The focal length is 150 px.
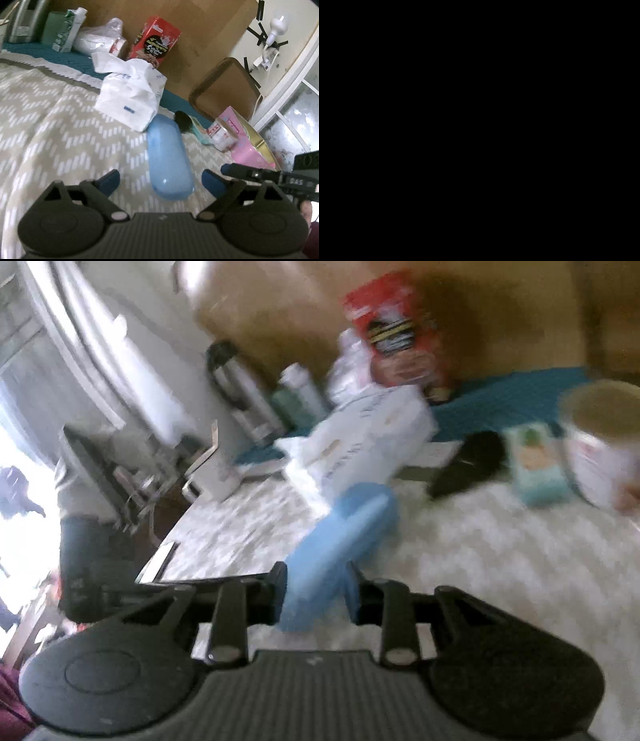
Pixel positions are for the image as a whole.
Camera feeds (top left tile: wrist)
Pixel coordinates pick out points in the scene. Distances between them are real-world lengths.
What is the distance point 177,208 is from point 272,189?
119mm

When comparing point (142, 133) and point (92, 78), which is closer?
point (142, 133)

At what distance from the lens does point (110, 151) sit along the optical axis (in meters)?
0.16

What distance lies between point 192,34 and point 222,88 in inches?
10.16

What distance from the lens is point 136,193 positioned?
0.487ft

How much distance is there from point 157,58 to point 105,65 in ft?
0.65

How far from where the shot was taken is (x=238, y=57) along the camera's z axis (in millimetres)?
487

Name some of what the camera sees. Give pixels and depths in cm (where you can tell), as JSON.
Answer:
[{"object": "blue case", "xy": [168, 159]}, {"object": "crinkled white plastic bag", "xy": [131, 96], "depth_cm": 18.9}, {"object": "printed red cardboard box", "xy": [158, 44], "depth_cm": 32.1}, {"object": "matt woven cloth", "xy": [49, 123], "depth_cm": 13.0}]

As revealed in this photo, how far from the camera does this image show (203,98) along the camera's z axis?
0.58 metres

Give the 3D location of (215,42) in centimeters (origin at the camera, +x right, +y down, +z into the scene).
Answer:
(18.7, -33.9, 42.7)

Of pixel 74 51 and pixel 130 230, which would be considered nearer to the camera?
pixel 130 230

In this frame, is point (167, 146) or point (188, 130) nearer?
point (167, 146)

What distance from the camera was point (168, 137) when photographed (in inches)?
7.92

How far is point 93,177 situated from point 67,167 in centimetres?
2.8

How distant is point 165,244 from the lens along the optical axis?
0.04m

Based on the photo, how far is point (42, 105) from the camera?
0.14 meters

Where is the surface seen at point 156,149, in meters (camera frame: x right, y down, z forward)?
(-0.009, 0.016, 0.182)

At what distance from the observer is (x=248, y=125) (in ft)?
2.01
